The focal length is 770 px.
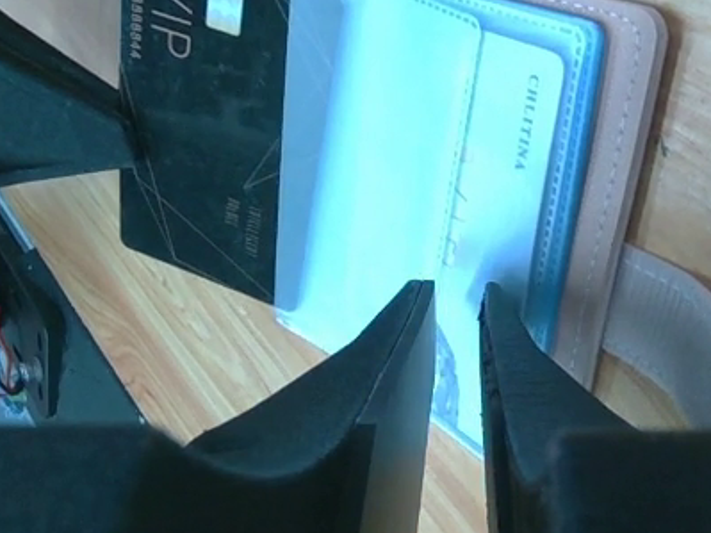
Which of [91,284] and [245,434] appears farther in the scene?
[91,284]

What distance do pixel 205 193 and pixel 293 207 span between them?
2.5 centimetres

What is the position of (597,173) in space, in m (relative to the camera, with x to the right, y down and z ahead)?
(0.042, -0.016, 0.129)

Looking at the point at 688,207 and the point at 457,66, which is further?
the point at 457,66

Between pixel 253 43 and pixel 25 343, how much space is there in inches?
12.86

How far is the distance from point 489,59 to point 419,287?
0.144 ft

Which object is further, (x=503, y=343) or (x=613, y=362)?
(x=613, y=362)

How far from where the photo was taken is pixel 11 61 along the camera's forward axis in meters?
0.187

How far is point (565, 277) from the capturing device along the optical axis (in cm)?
13.9

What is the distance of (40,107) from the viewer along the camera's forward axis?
0.192 m

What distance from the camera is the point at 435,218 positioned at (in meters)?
0.158

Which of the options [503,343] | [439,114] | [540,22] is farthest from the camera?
[439,114]

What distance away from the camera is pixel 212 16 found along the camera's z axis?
6.90 inches

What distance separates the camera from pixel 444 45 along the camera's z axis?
14.4 centimetres

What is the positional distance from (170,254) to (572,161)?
123 millimetres

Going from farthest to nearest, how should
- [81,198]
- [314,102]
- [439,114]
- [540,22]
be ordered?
[81,198] > [314,102] > [439,114] > [540,22]

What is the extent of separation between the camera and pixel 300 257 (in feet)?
0.645

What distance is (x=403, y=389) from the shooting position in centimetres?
10.6

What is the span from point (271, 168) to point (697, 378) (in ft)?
0.355

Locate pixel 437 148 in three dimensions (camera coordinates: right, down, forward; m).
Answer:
(0.017, -0.024, 0.152)

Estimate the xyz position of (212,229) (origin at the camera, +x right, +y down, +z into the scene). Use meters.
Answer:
(-0.035, -0.010, 0.204)

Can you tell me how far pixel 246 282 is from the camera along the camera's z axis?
20.7 cm

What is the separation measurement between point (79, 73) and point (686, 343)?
0.155m
